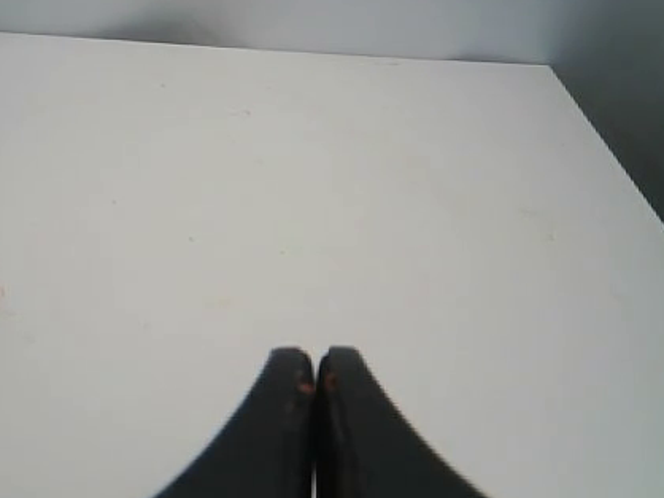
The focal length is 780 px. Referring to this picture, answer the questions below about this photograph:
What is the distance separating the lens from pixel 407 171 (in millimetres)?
546

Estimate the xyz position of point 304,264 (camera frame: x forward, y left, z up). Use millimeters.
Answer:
(445, 16, -9)

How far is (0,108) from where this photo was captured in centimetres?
56.2

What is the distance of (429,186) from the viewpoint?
531mm

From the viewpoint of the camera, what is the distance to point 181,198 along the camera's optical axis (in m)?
0.489

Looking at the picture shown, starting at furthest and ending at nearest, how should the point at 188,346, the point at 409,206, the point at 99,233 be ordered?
the point at 409,206
the point at 99,233
the point at 188,346

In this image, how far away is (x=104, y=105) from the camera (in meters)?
0.582

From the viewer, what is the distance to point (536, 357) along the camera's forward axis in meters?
0.402

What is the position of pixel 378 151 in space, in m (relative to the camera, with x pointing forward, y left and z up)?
(0.564, -0.034, 0.070)

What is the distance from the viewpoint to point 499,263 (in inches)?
18.37

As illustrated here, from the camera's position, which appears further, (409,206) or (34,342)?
(409,206)

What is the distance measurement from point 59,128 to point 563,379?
373 mm

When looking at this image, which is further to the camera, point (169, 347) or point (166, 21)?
point (166, 21)

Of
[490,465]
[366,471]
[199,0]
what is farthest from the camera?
[199,0]

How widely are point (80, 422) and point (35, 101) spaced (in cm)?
32.3

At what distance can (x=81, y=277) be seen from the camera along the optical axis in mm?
416

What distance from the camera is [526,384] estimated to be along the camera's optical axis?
386 millimetres

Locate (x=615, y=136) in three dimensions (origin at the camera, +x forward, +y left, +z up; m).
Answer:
(0.769, -0.274, 0.109)

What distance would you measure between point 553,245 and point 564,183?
0.084m

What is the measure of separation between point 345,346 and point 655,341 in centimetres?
16.5

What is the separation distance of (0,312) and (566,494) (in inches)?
10.87

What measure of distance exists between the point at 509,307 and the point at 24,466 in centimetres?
25.5

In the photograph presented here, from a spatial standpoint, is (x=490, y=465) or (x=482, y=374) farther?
(x=482, y=374)
